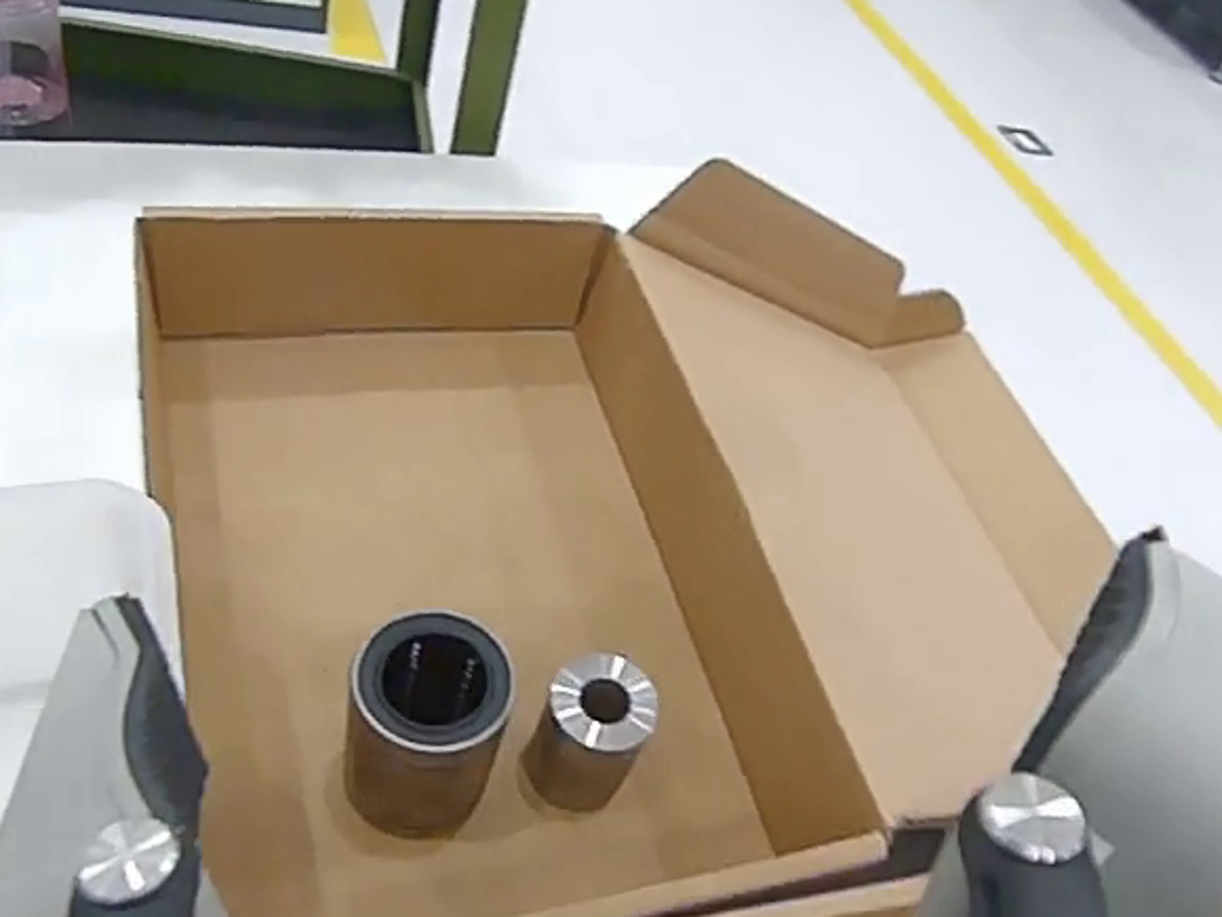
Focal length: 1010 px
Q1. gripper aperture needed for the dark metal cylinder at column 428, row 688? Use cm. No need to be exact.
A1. 5 cm.

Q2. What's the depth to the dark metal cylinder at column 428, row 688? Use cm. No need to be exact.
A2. 34 cm.

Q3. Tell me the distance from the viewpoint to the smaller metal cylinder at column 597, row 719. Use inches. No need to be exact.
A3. 14 in.

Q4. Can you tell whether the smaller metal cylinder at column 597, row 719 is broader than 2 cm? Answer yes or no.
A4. Yes.

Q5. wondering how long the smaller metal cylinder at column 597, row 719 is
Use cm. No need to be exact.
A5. 6 cm.

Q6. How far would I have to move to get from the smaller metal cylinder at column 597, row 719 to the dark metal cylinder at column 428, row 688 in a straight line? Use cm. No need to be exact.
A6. 6 cm.

